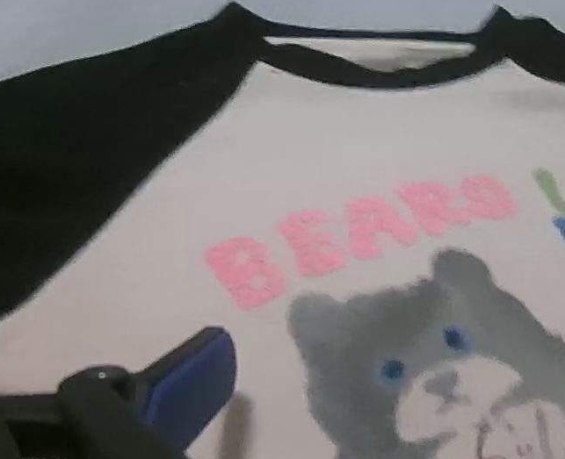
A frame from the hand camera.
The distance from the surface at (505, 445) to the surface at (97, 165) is 16.1 cm.
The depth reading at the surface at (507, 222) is 21.8 cm.
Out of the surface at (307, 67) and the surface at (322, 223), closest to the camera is the surface at (322, 223).
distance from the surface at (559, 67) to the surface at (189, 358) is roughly 25.4 cm
